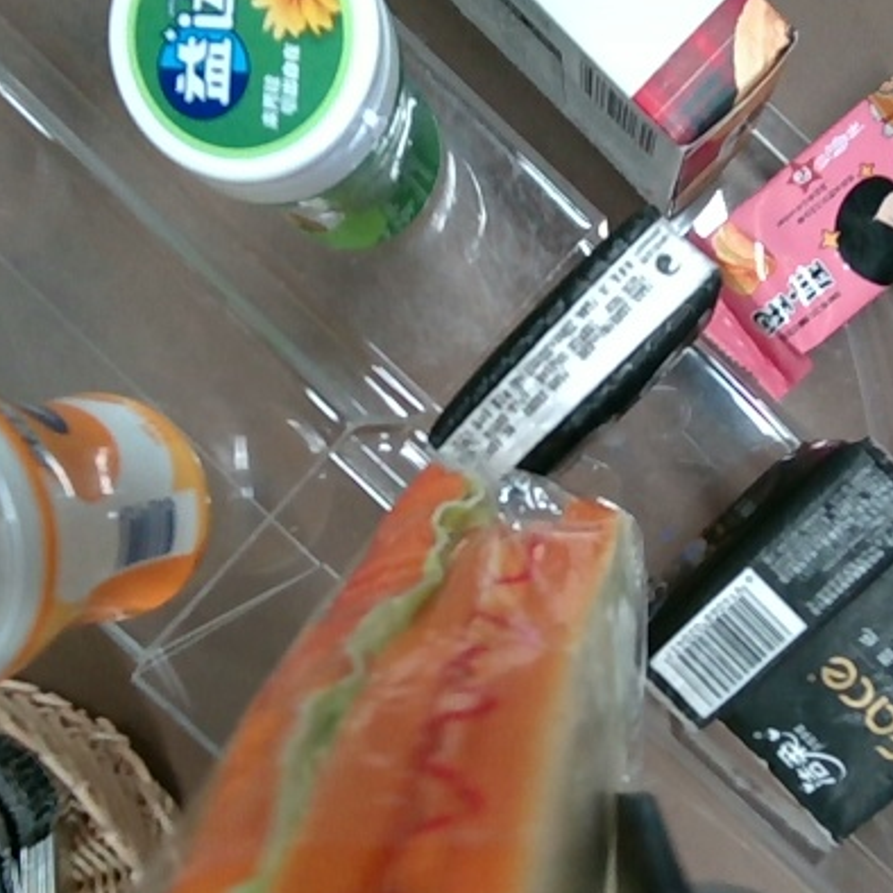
Along the gripper's own up/down axis, how far is the sandwich seen at (434, 753) from the gripper's pointing line?
Answer: up: 3.0 cm
How big is the sideways gap from the hand to the black packet seen at (579, 345), and which way?
Answer: right: 2.5 cm
What advance is still needed to bring the fingertips level with the black packet seen at (579, 345)?
Answer: approx. 5.3 cm
